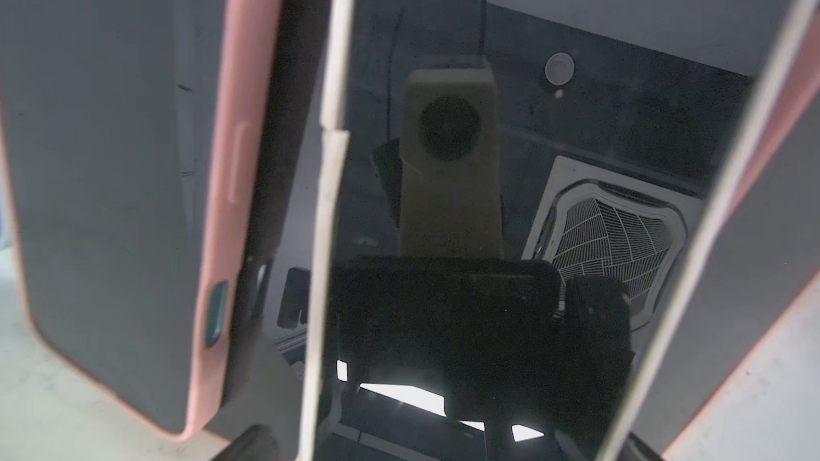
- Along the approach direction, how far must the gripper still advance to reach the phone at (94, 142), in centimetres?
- Approximately 2.3 cm.
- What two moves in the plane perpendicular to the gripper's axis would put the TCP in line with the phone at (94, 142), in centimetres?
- The gripper should go 8.8 cm to the left and 6.9 cm up.
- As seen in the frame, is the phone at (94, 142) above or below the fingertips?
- In the frame, the phone at (94, 142) is above the fingertips.
